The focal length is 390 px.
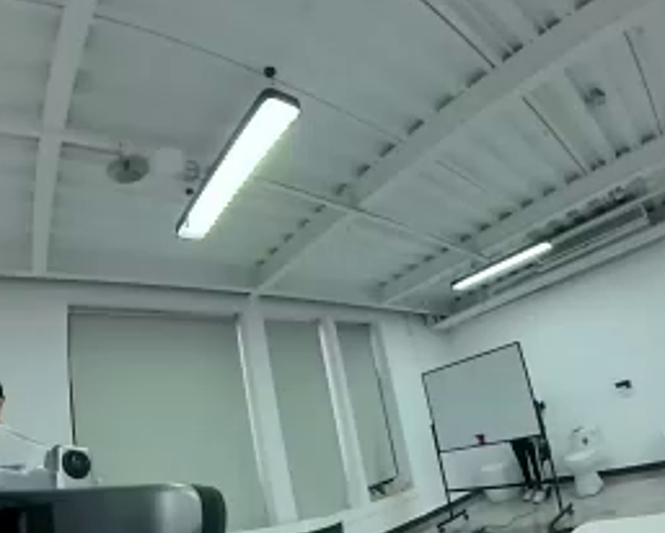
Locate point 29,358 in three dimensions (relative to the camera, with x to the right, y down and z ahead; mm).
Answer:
(-2394, 608, 2615)

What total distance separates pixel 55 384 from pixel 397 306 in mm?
3959

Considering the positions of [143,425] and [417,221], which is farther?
[417,221]

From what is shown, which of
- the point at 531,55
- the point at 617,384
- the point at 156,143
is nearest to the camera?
the point at 531,55

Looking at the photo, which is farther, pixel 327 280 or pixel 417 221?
pixel 327 280

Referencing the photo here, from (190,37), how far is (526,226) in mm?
3253

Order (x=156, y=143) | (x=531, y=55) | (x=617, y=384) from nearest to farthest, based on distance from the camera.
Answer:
(x=531, y=55) → (x=156, y=143) → (x=617, y=384)

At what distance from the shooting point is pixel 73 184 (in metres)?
2.303

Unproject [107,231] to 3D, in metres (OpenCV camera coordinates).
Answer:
(-1.695, -0.317, 2.821)

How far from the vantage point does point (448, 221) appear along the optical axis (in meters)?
3.786

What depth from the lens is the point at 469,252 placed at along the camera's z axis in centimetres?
403.3

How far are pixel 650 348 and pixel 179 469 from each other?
5170 millimetres

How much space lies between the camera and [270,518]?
123.01 inches

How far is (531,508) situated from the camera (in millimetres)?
3342

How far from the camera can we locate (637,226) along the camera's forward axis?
3.633 meters

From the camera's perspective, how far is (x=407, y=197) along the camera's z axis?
10.814 feet

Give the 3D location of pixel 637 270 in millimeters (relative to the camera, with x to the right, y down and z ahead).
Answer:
(3613, -114, 4000)

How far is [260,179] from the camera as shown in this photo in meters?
2.606

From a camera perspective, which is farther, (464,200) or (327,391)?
(327,391)

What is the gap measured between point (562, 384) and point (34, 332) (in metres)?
5.692

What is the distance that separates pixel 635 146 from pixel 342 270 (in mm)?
3079

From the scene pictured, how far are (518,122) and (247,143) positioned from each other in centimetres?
186.6

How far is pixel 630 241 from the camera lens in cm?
384.3
